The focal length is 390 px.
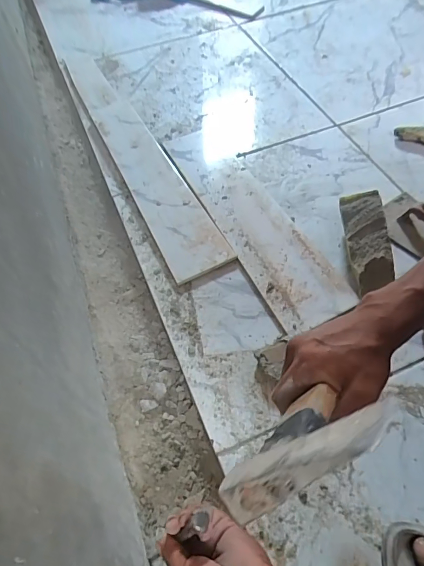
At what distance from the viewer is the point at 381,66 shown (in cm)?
95.5

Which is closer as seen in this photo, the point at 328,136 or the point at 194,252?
the point at 194,252

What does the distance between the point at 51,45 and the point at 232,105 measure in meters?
0.568

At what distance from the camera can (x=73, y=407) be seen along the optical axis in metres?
0.340

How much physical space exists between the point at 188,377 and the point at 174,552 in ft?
0.751

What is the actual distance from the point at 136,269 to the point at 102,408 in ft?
0.978

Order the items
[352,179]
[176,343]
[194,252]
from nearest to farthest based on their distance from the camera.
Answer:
[176,343]
[194,252]
[352,179]

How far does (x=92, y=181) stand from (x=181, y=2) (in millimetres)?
645

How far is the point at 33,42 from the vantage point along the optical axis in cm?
106.4

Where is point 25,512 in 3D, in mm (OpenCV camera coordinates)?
(-92, 113, 194)

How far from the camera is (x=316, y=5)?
1100 mm

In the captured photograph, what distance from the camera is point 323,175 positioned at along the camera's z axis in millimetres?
765

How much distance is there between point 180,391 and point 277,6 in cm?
108.3

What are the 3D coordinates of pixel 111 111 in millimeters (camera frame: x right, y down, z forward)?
(-215, -364, 835)

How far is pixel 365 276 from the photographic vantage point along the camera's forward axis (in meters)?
0.599

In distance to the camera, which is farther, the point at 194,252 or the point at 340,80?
the point at 340,80

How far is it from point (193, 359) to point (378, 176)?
0.502 meters

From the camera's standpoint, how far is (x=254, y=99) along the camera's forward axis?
885mm

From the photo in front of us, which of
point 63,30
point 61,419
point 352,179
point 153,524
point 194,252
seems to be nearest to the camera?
point 61,419

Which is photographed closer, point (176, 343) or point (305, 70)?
point (176, 343)

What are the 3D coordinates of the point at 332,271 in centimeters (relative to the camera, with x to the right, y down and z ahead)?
(19.3, -1.8, 62.8)

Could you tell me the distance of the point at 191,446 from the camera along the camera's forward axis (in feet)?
1.773

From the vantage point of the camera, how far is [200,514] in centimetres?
32.8
